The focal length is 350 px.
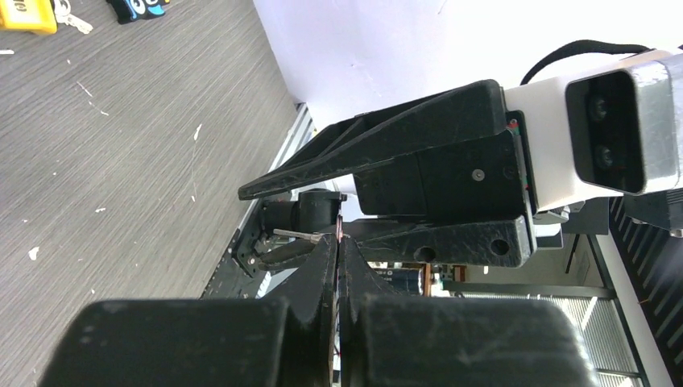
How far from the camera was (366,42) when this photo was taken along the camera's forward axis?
0.652 meters

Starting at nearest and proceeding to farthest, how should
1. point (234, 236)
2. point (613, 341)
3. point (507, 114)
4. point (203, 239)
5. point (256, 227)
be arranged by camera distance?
point (507, 114) < point (203, 239) < point (234, 236) < point (256, 227) < point (613, 341)

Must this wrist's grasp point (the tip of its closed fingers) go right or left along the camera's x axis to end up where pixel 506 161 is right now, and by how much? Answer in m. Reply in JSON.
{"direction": "right", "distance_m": 0.076}

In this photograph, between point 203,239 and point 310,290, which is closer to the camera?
point 310,290

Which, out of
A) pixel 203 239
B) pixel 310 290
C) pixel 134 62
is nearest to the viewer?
pixel 310 290

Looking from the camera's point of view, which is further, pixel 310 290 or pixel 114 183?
pixel 114 183

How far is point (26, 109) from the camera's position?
0.282 m

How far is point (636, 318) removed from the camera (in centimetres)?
270.0

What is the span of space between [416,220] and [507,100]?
0.071m

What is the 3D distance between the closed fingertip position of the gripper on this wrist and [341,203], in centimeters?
39.3

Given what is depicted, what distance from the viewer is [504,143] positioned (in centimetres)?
15.1

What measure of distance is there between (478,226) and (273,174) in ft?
0.318

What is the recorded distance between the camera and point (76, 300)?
0.310m

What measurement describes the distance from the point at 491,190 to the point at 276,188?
0.099m

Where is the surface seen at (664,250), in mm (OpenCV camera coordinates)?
(2395, 416, 2560)

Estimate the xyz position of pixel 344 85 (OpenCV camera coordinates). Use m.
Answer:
(0.006, -0.228, 0.728)

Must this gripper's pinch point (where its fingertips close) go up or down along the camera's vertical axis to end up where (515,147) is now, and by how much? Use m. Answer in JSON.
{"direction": "up", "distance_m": 0.039}

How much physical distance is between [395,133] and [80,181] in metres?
0.312

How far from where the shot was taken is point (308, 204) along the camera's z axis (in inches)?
21.17

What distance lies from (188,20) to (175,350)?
52.9 centimetres

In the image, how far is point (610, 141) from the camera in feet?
0.421

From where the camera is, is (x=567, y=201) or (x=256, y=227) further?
(x=256, y=227)

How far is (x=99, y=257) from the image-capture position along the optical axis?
0.332 meters

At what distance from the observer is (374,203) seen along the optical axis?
0.681 feet

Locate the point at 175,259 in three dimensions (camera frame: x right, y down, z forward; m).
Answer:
(-0.201, 0.079, 0.420)

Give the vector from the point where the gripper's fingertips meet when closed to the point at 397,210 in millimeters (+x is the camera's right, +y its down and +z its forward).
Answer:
(35, -9, 48)

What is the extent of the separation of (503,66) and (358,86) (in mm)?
276
